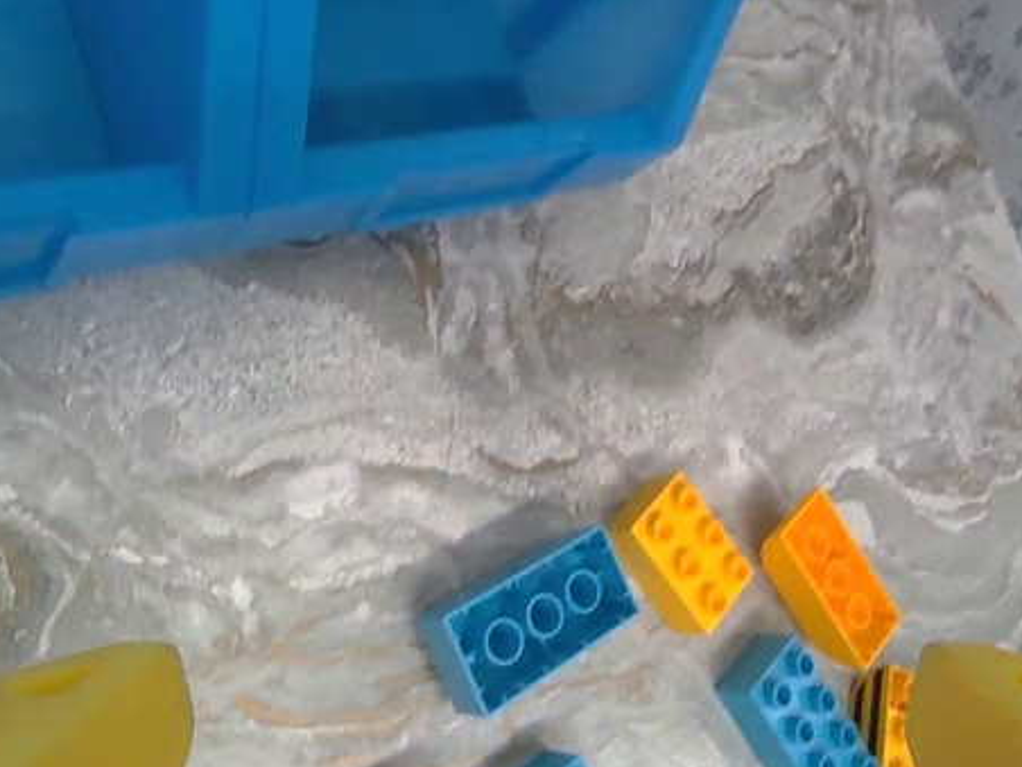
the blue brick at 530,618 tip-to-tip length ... 66 millimetres
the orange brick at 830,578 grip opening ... 37 millimetres
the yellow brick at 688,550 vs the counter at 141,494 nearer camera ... the counter
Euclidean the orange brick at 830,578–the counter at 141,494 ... 244 millimetres
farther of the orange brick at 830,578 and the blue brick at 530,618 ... the orange brick
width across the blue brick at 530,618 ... 33 millimetres
